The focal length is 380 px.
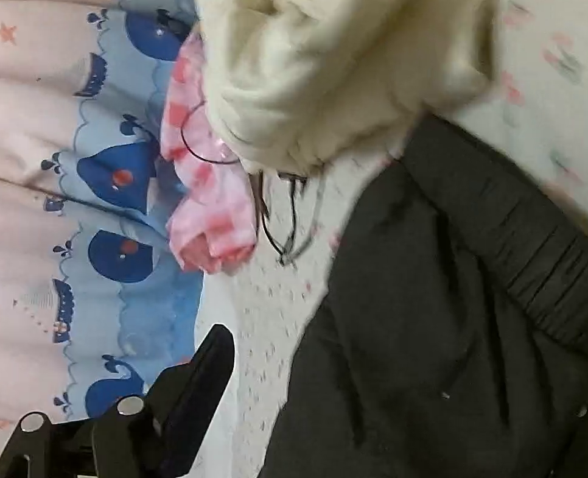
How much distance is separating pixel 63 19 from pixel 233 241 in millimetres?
860

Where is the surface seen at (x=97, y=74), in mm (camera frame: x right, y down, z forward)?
(-555, -439, 854)

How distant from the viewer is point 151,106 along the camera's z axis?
908 mm

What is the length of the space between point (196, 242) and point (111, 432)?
2.172ft

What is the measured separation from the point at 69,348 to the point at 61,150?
0.580 m

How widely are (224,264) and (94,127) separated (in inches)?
20.71

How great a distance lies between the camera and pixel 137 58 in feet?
2.910

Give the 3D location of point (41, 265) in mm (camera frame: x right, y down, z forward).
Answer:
(-761, 81, 929)

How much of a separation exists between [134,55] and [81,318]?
75.8cm

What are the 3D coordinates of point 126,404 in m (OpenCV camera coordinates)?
(-0.042, 0.040, 0.078)

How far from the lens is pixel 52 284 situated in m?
0.940

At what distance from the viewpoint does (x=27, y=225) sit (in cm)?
87.8

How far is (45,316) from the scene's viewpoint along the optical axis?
3.074ft

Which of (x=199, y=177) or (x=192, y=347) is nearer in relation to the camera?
(x=199, y=177)

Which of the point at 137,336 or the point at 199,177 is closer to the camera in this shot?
the point at 199,177

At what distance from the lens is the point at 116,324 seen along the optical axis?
3.283 ft

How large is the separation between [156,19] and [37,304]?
0.890m

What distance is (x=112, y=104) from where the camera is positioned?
87.1 centimetres

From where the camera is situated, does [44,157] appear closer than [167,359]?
Yes

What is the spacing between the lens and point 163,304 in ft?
3.394

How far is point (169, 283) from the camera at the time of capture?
1.039 m
